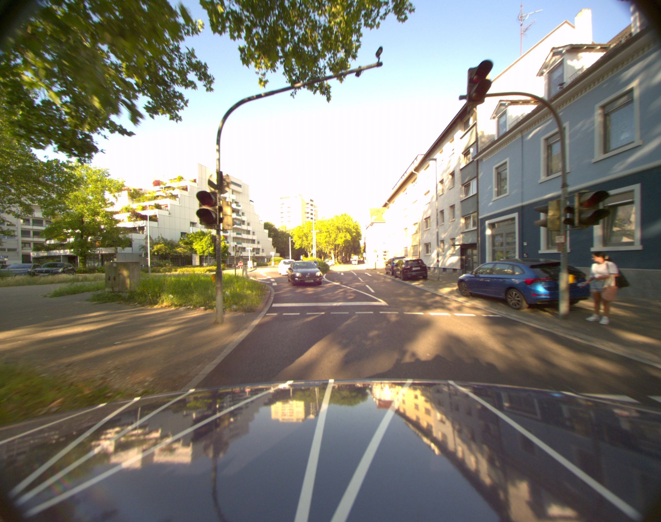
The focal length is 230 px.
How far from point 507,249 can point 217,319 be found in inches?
599

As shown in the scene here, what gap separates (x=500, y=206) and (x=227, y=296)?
15.3m

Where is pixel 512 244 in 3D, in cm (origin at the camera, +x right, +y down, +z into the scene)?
(1010, -107, 1297)

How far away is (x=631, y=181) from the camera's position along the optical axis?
7511 mm

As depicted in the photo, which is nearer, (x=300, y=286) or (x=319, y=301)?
(x=319, y=301)

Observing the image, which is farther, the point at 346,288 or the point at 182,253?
the point at 182,253

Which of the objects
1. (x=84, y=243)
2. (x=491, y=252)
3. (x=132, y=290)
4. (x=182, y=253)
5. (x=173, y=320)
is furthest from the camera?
(x=182, y=253)

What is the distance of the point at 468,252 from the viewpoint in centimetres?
1802

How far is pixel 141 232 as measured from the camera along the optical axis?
45692 millimetres

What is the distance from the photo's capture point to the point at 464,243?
1764 centimetres

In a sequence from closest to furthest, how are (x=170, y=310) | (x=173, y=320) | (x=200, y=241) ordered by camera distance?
(x=173, y=320), (x=170, y=310), (x=200, y=241)

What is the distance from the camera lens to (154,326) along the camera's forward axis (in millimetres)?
5857

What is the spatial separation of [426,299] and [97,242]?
55.0 metres

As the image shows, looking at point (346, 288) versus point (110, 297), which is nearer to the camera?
point (110, 297)

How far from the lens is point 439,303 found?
9183 mm

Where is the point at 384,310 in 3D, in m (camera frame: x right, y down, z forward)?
(1.71, 1.54, 7.57)

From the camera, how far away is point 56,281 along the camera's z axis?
16.1 metres

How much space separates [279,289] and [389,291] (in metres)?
5.94

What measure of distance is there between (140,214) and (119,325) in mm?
52969

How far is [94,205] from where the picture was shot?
35.5 meters

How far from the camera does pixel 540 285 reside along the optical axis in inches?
247

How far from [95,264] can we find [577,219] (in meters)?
66.2

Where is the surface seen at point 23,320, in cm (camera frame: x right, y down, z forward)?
(-825, 152, 621)
